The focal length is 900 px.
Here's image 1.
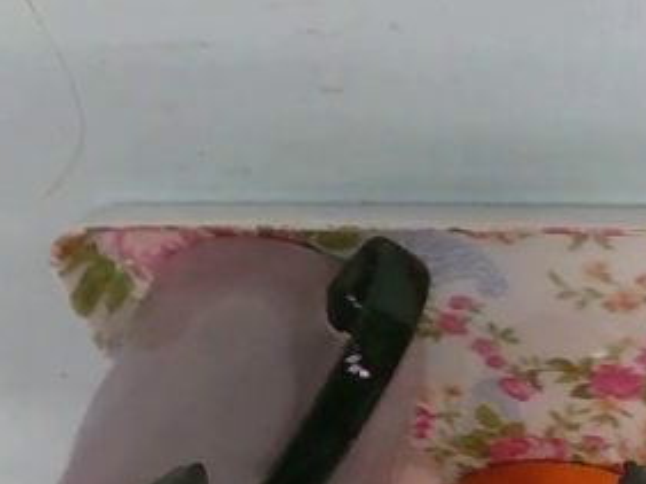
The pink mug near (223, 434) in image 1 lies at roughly 0.206 m from the camera.
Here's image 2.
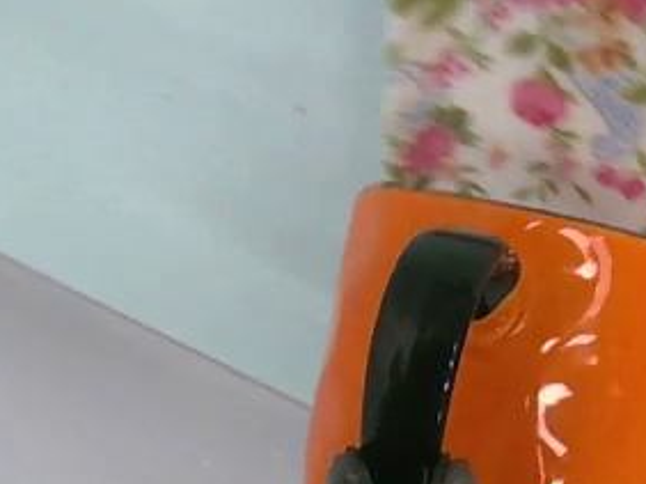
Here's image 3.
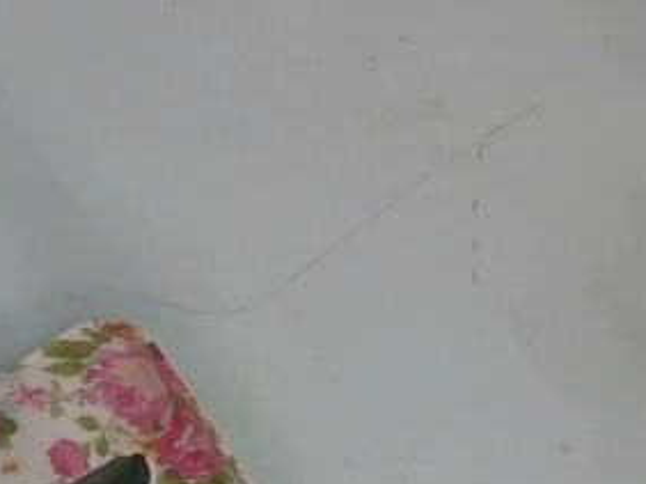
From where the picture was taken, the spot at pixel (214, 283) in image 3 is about 0.341 m away.
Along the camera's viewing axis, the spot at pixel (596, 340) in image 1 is 0.244 m out.
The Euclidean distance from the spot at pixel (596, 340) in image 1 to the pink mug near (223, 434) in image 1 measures 0.108 m.
